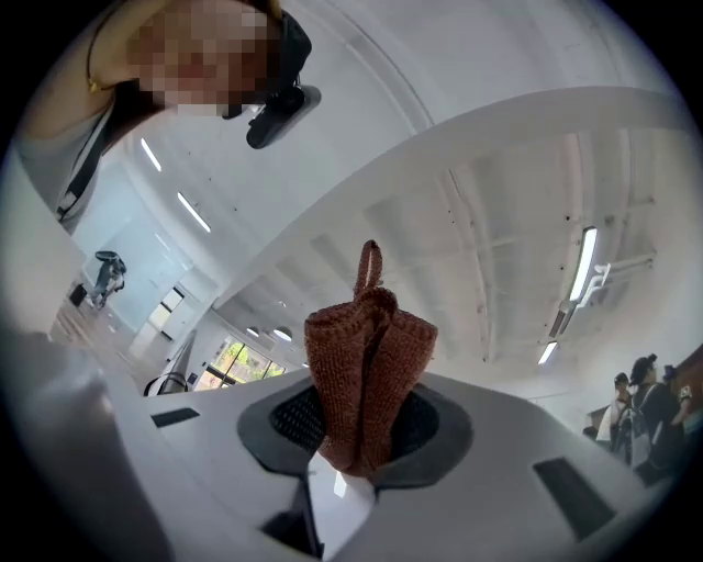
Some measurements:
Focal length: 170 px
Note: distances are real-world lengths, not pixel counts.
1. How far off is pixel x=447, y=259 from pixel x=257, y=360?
It comes to 852.9 centimetres.
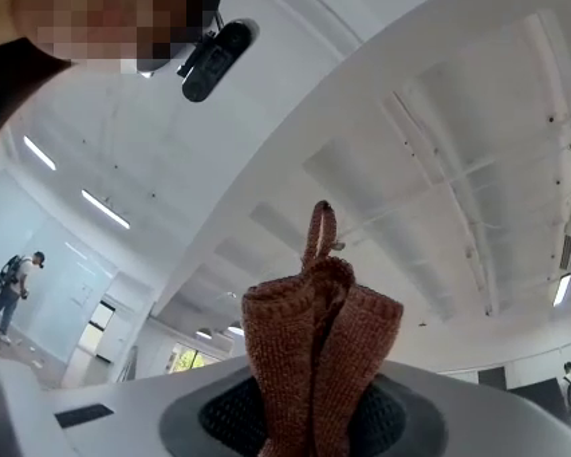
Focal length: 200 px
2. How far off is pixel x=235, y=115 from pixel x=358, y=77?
It comes to 230.6 centimetres.
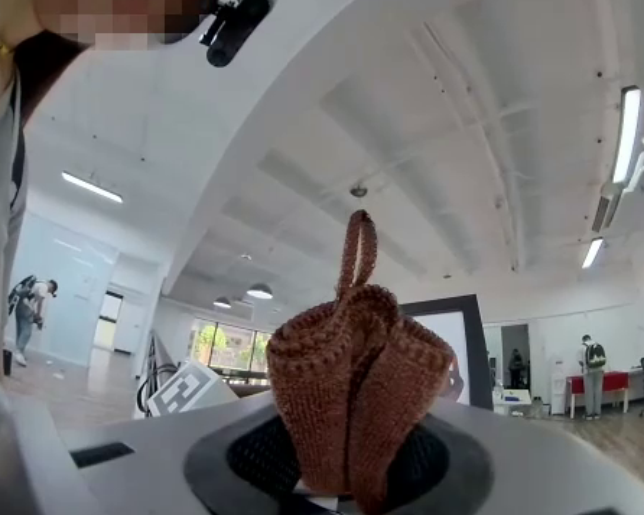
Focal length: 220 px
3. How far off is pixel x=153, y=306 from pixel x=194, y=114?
It comes to 402.2 centimetres.
